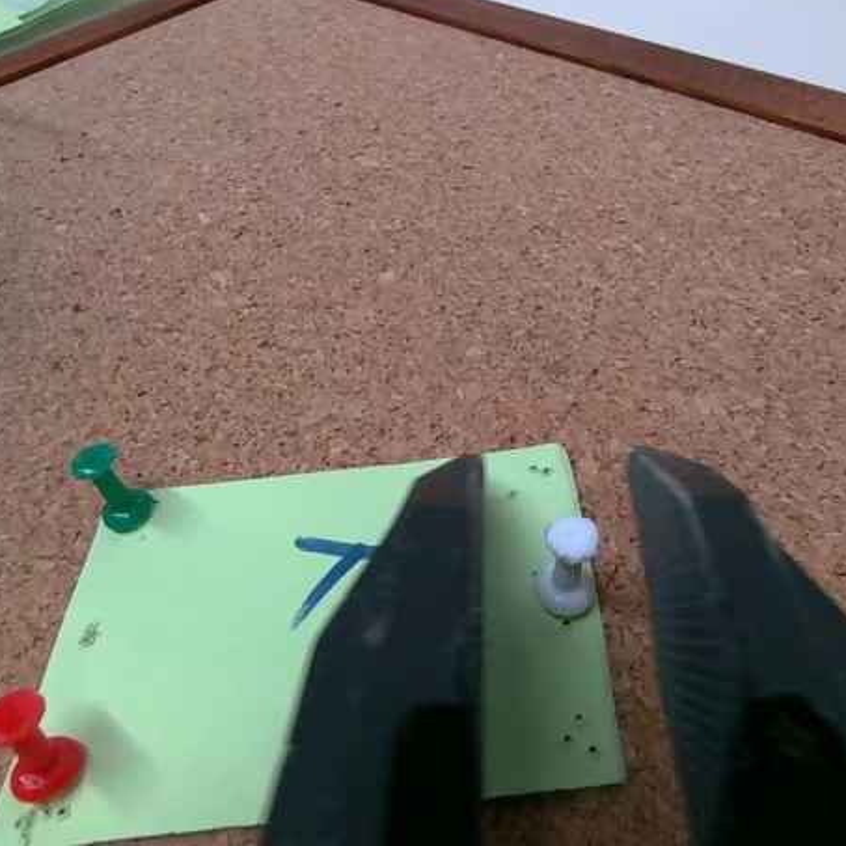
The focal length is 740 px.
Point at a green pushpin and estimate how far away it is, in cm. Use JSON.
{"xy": [112, 489], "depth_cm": 10.8}
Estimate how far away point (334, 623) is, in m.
0.07
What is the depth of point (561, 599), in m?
0.09
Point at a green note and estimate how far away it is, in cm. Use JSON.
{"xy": [207, 669], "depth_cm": 9.5}
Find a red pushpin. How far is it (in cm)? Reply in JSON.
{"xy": [28, 744], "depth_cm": 8.2}
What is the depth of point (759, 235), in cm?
14.5
